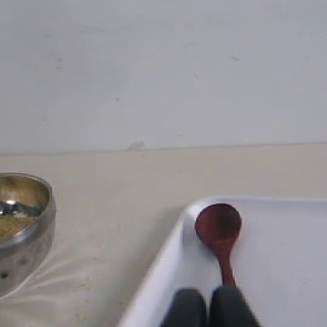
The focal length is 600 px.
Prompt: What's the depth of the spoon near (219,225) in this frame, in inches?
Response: 20.8 in

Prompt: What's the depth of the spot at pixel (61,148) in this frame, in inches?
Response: 30.3 in

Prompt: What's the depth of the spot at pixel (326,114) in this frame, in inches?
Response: 26.1 in

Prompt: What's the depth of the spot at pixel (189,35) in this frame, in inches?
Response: 25.8 in

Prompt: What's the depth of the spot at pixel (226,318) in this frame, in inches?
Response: 3.9 in

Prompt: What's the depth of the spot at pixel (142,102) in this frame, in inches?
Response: 28.0 in

